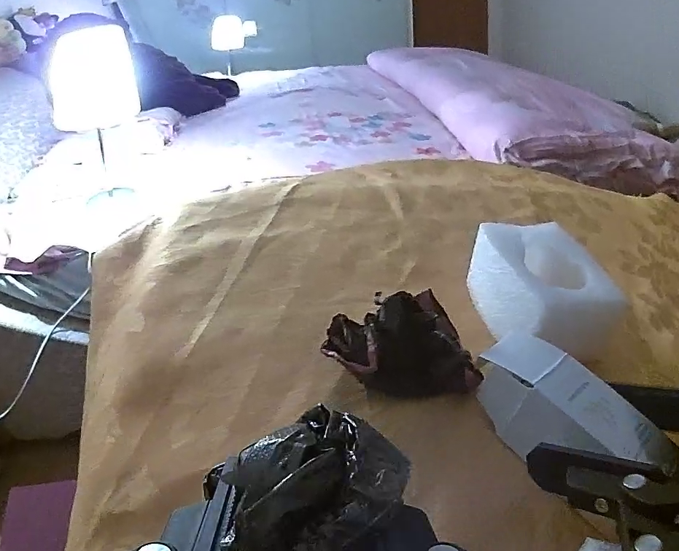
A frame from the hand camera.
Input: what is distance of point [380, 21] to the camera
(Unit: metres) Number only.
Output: 3.211
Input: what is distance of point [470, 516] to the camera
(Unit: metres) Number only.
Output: 0.145
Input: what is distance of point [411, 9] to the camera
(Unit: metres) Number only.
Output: 3.175
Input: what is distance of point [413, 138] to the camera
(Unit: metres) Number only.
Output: 1.009
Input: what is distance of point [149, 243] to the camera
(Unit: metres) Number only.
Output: 0.333
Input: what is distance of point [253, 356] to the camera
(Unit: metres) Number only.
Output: 0.215
